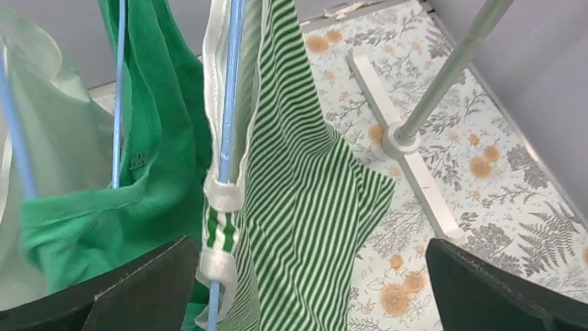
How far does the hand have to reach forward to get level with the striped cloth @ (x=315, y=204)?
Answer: 0.263 m
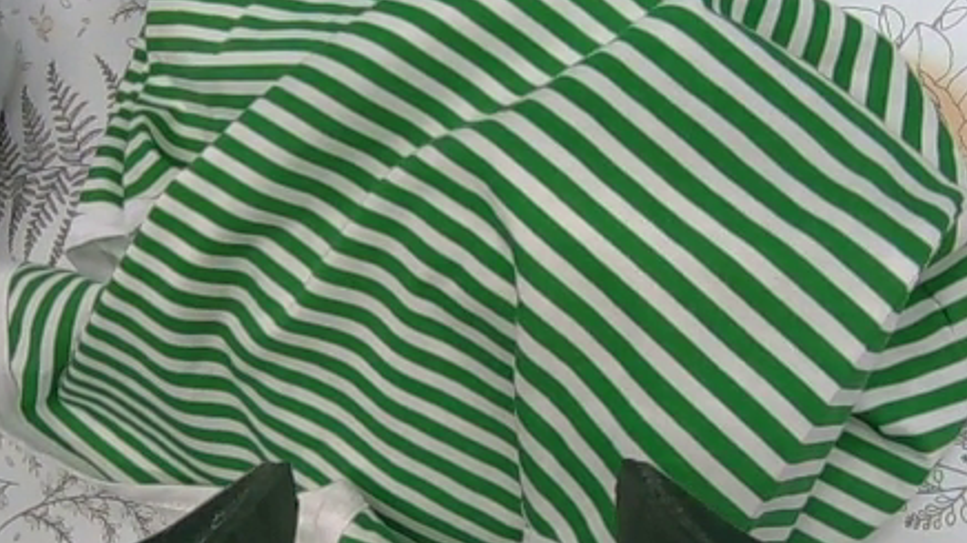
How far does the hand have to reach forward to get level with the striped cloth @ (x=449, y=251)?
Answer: 0.091 m
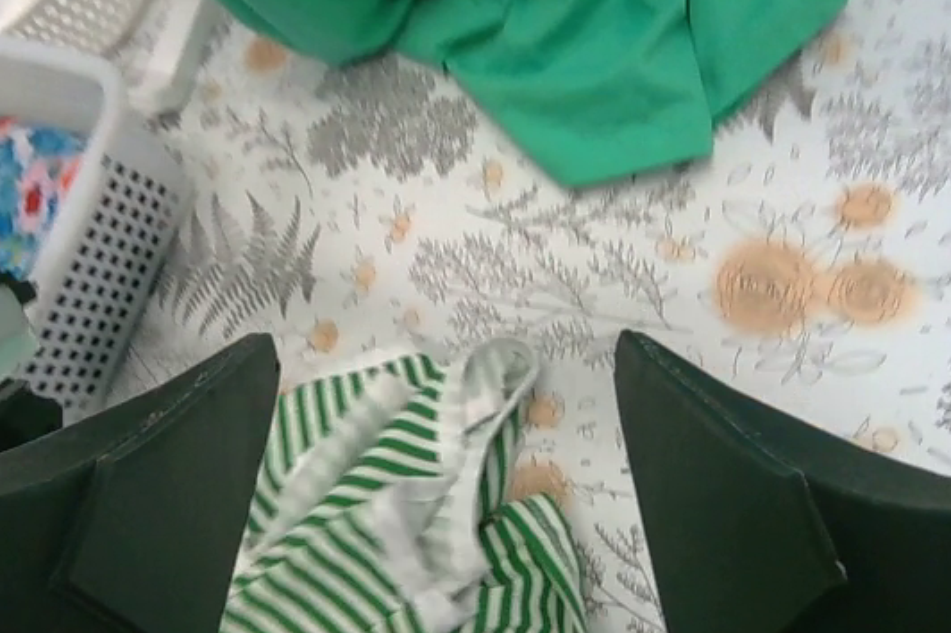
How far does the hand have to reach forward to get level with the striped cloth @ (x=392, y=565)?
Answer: 0.016 m
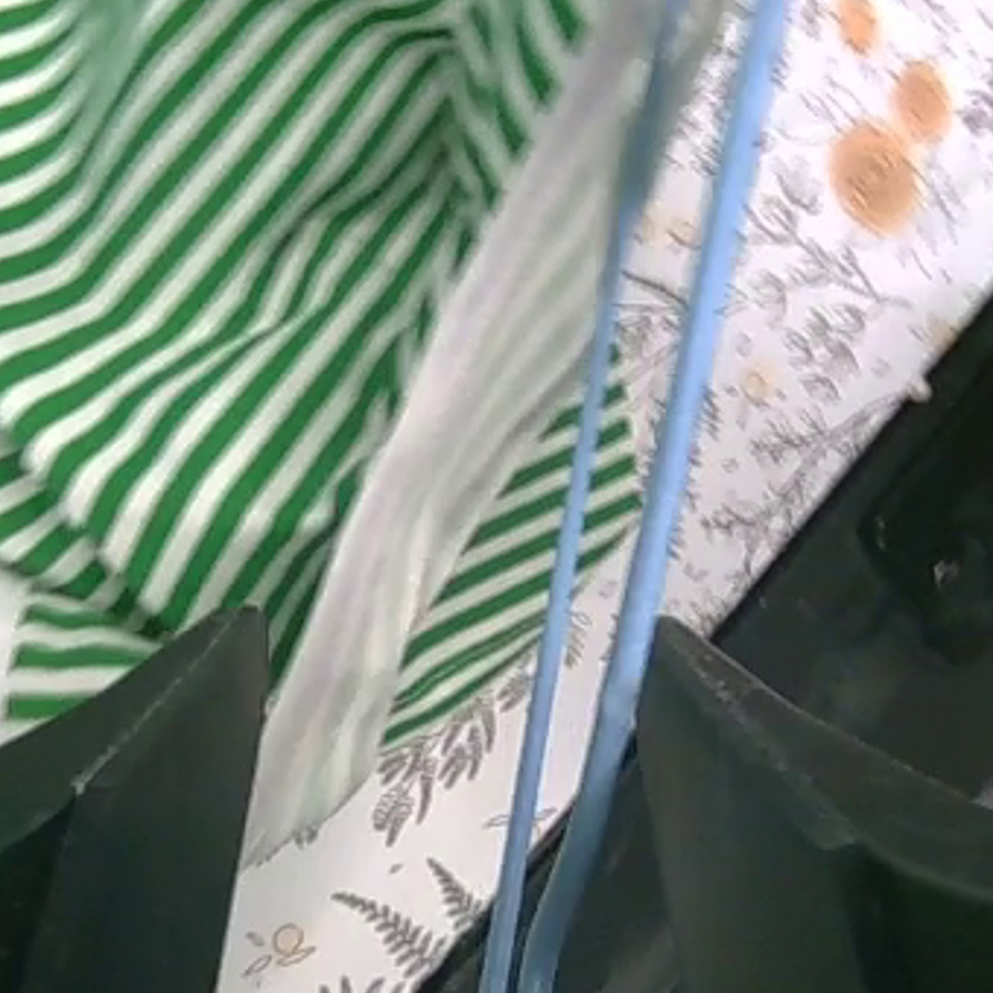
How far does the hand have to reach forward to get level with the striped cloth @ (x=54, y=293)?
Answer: 0.091 m
